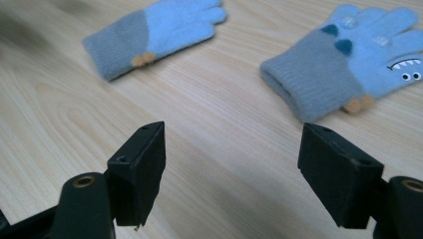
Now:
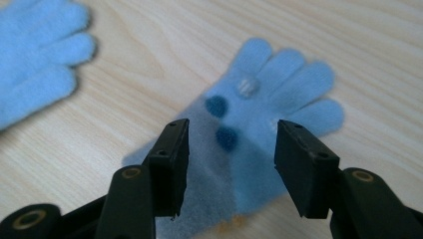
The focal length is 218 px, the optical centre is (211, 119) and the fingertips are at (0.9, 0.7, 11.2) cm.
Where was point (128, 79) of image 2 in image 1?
[251, 31]
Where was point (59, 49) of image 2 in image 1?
[203, 14]
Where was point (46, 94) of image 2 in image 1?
[195, 35]
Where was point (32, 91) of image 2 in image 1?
[185, 33]
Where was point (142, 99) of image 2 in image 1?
[263, 40]
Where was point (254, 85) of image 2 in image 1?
[356, 20]
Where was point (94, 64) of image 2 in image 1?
[224, 25]
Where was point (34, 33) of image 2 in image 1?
[187, 6]
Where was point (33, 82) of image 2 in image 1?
[186, 28]
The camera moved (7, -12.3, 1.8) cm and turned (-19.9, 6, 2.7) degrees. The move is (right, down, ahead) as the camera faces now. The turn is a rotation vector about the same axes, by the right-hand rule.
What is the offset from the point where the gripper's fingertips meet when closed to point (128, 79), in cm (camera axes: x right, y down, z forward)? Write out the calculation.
Same point in image 1: (251, 31)
Lens distortion: small
With the camera's turn undone = (251, 31) rotated by (19.9, -6, -2.7) degrees = (227, -76)
Parallax in y = -76 - 79 = -155 px
Pixels from centre = -76 - 119 = -195 px
Depth = (focal length · move down - pixels from centre · move ahead) / parallax = (218 · (-12.3) - (-195) · 1.8) / (-155) = (-2681.4 - (-351)) / (-155) = -2330.4 / (-155) = 15.0 cm
Right of the camera = (x - centre x) · depth / focal length = (128 - 211) · 15.0 / 218 = -5.7 cm
Down from the camera = (y - centre y) · depth / focal length = (79 - 119) · 15.0 / 218 = -2.8 cm
Offset = (right, down, depth) - fingertips = (-5.7, -2.8, 15.0) - (0.9, 0.7, 11.2) = (-6.6, -3.5, 3.8) cm
Would closing now pinch that exact spot? no
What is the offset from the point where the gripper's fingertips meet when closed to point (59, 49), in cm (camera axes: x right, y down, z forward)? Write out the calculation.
Same point in image 1: (203, 14)
Lens distortion: small
With the camera's turn undone = (203, 14) rotated by (19.9, -6, -2.7) degrees = (165, -105)
Parallax in y = -105 - 49 = -154 px
Pixels from centre = -105 - 119 = -224 px
Depth = (focal length · move down - pixels from centre · move ahead) / parallax = (218 · (-12.3) - (-224) · 1.8) / (-154) = (-2681.4 - (-403.2)) / (-154) = -2278.2 / (-154) = 14.8 cm
Right of the camera = (x - centre x) · depth / focal length = (59 - 211) · 14.8 / 218 = -10.3 cm
Down from the camera = (y - centre y) · depth / focal length = (49 - 119) · 14.8 / 218 = -4.8 cm
Offset = (right, down, depth) - fingertips = (-10.3, -4.8, 14.8) - (0.9, 0.7, 11.2) = (-11.2, -5.5, 3.6) cm
Would closing now pinch that exact spot? no
